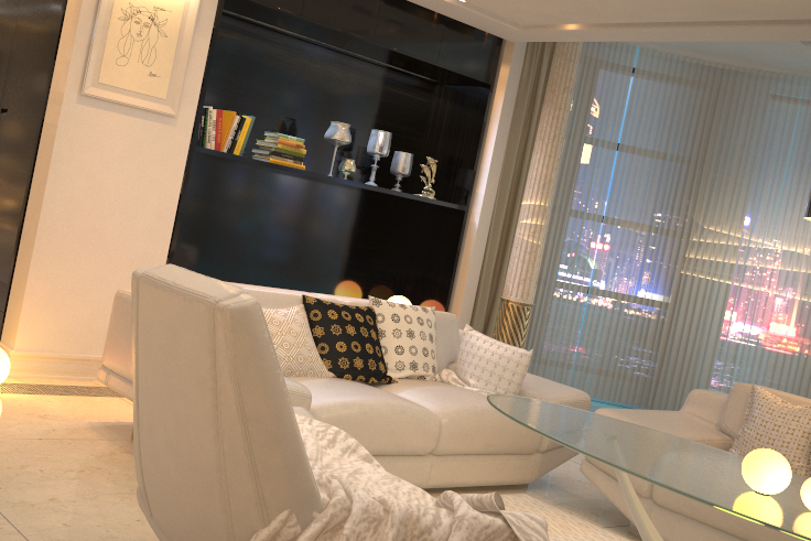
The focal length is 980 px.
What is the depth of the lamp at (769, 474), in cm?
314.1
